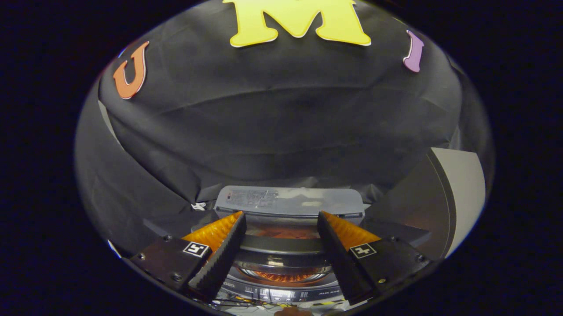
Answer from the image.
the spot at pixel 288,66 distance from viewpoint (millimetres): 298
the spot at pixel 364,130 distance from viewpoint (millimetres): 527
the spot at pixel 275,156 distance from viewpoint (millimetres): 672
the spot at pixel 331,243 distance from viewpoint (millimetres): 91
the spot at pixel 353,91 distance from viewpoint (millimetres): 366
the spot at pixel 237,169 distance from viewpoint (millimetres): 756
